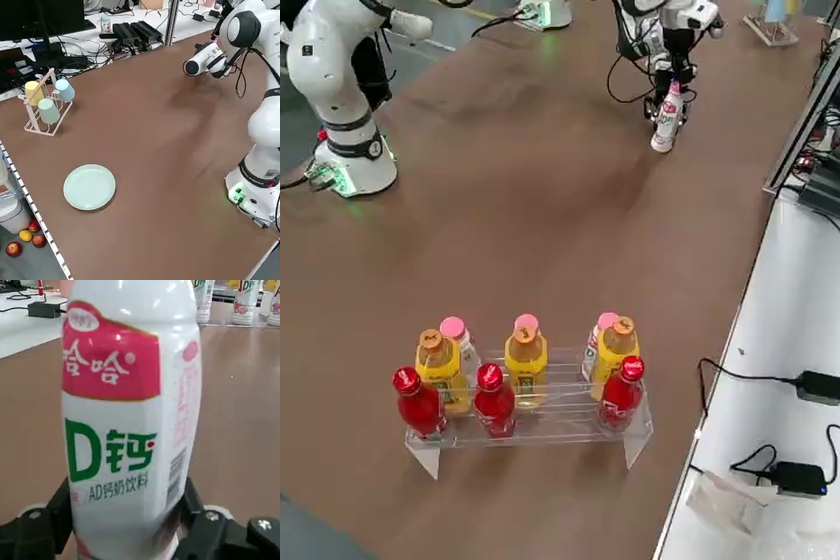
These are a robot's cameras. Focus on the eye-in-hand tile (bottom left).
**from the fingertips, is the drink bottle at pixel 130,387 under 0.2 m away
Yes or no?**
yes

